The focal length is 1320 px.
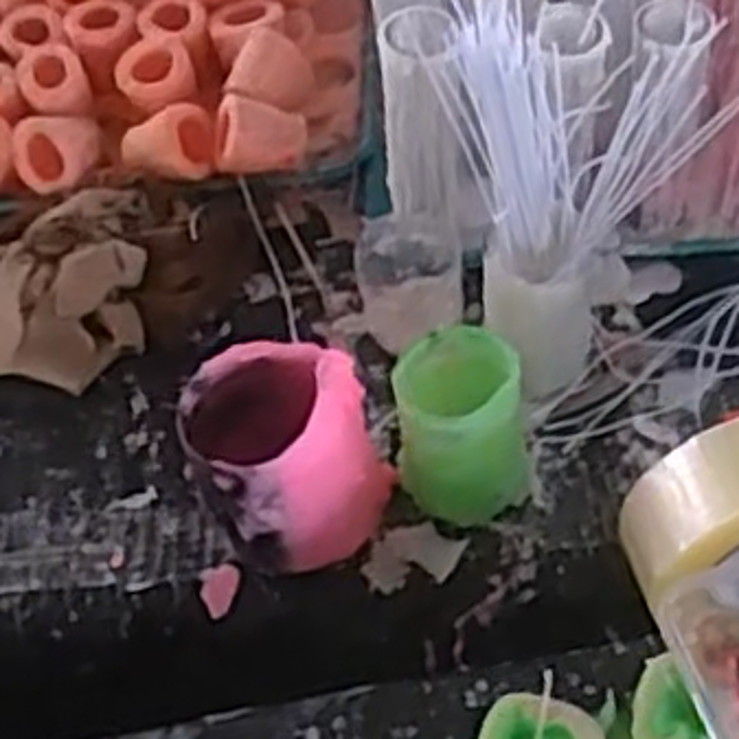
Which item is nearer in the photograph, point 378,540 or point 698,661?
point 698,661

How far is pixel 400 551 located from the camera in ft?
2.404

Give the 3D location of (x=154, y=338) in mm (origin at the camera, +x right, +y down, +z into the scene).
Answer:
(-135, -19, 845)

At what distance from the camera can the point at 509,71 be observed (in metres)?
0.664

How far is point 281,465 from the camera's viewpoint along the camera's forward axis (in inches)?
25.61

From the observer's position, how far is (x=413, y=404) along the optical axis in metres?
0.692

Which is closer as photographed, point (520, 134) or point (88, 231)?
point (520, 134)

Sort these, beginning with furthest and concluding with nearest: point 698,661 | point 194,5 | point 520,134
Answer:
point 194,5 > point 520,134 > point 698,661

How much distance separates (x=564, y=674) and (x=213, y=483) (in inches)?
8.18

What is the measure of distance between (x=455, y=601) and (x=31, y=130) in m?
0.422

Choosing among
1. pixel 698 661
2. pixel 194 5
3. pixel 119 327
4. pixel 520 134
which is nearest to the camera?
pixel 698 661

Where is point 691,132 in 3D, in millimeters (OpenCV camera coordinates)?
(172, -126, 702)

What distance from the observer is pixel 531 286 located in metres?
0.716

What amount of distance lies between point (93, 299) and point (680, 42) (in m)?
0.374

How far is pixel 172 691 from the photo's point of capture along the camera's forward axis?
29.43 inches

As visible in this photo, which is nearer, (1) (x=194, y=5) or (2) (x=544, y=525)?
(2) (x=544, y=525)

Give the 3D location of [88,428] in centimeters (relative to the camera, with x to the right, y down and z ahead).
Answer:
(-16.6, 3.5, 79.6)

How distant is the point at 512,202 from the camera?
0.715 m

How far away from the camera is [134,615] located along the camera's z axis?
736mm

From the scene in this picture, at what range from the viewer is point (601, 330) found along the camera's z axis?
0.796 meters

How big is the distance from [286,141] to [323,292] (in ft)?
0.334

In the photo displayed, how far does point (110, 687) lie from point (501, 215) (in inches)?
13.45

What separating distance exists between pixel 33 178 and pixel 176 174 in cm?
9.6
